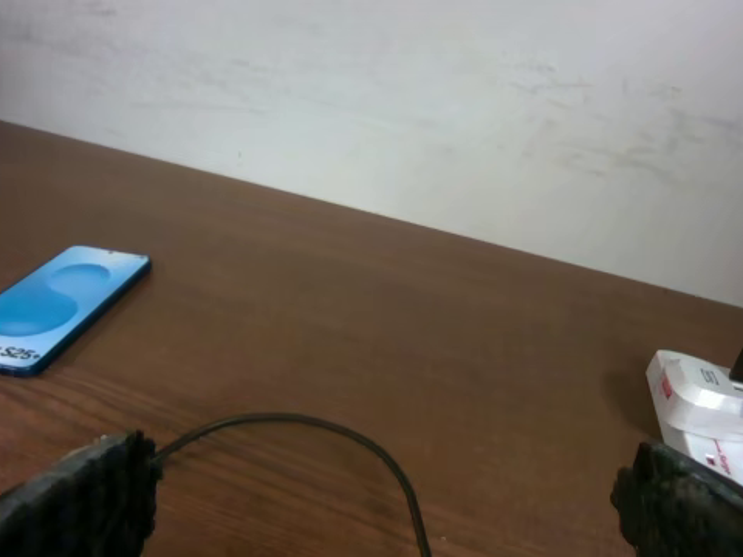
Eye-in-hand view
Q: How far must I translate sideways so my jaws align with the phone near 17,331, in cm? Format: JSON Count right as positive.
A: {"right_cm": -25.7}
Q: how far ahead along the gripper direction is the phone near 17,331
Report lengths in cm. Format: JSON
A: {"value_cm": 21.9}
